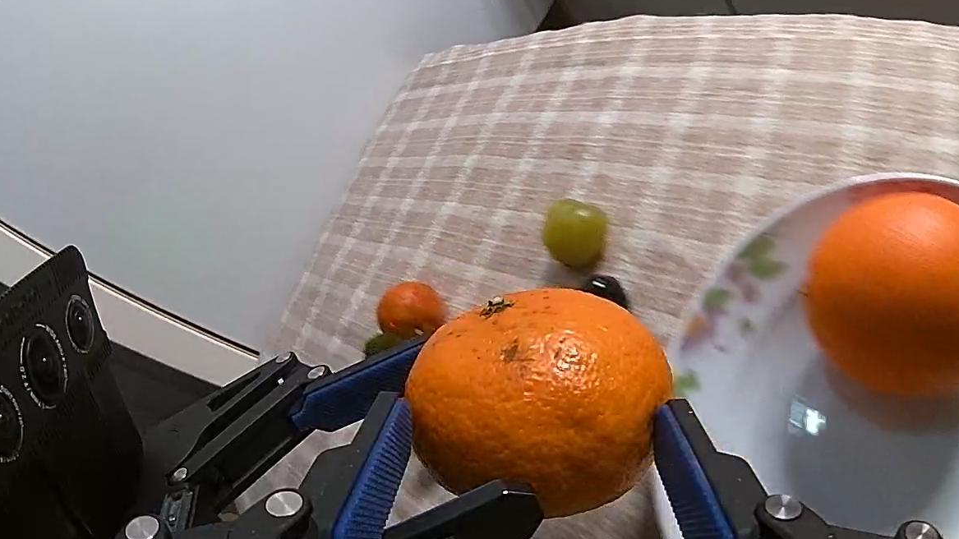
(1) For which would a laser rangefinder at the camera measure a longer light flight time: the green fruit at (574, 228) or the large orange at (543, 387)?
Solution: the green fruit
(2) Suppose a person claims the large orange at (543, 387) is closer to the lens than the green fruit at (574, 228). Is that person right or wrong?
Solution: right
